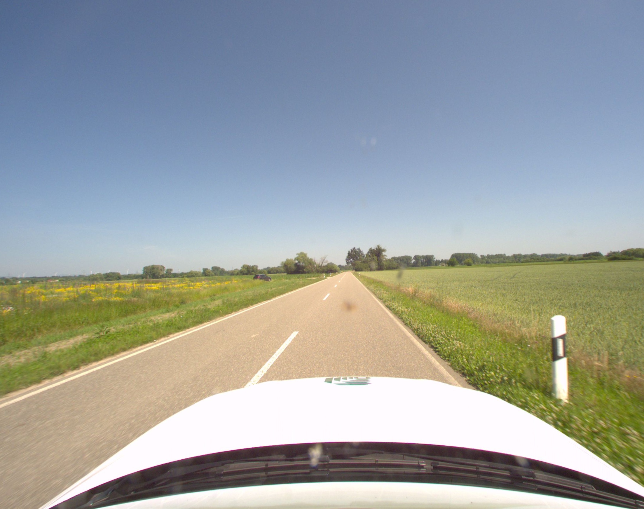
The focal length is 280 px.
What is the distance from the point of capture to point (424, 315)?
283 inches

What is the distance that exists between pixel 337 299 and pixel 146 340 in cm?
945

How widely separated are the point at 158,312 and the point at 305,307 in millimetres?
9351

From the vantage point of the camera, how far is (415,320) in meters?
7.57

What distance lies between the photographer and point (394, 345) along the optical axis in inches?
220

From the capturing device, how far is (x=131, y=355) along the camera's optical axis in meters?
5.71

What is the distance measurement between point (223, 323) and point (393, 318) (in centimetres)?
526

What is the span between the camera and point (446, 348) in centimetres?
487

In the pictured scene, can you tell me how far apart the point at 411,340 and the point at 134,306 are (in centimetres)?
1537

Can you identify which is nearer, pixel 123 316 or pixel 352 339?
pixel 352 339

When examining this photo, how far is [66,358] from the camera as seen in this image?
5.16m

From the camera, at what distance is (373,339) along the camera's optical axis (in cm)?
606

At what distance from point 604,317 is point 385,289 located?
1278cm

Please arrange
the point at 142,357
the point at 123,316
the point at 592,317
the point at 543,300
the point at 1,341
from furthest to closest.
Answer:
the point at 123,316 > the point at 543,300 > the point at 1,341 > the point at 592,317 > the point at 142,357

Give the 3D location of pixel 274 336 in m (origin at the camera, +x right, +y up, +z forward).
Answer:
(-1.10, -1.91, 6.66)

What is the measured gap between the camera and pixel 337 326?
7.72 metres

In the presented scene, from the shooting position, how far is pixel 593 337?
21.4 ft

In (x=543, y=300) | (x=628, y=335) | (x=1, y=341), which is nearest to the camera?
(x=628, y=335)

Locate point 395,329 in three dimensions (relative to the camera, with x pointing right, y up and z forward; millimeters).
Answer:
(1902, -1908, 7022)

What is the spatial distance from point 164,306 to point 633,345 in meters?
20.9

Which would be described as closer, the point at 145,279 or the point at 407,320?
the point at 407,320

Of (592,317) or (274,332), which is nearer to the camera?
(274,332)

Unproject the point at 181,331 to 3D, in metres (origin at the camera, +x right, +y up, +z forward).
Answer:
(-3.74, -2.05, 7.84)
